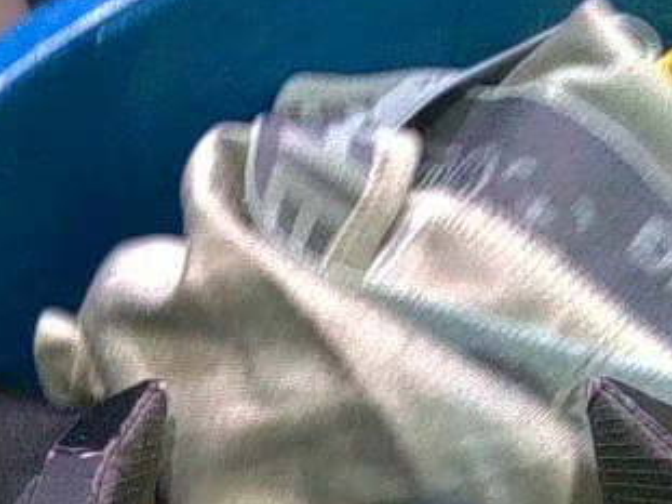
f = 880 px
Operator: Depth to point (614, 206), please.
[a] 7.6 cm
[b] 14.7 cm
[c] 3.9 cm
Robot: [b]
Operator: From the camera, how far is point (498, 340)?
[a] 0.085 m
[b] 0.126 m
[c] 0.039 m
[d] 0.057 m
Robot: [b]
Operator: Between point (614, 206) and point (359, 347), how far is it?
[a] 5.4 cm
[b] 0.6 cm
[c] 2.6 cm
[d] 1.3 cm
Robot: [a]
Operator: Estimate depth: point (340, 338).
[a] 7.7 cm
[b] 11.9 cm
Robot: [b]
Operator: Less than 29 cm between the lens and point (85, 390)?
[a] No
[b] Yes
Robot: [b]
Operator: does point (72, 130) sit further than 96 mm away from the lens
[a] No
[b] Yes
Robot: [b]
